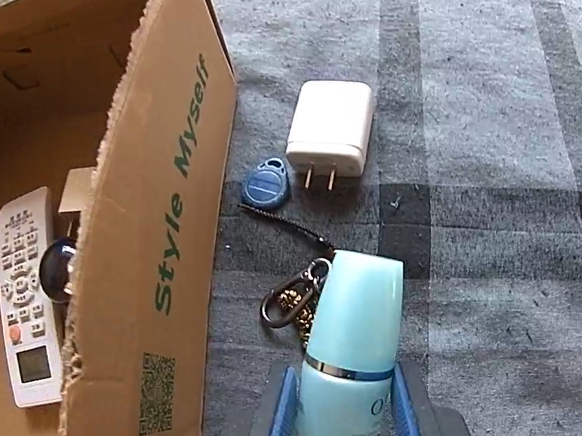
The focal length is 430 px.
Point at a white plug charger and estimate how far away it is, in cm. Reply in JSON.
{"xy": [330, 129], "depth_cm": 22.4}
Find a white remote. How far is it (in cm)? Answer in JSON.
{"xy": [25, 218], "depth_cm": 21.6}
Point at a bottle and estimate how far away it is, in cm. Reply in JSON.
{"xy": [353, 342], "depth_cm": 11.2}
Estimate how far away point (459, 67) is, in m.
0.253
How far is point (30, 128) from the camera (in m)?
0.263
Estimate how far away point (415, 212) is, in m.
0.229
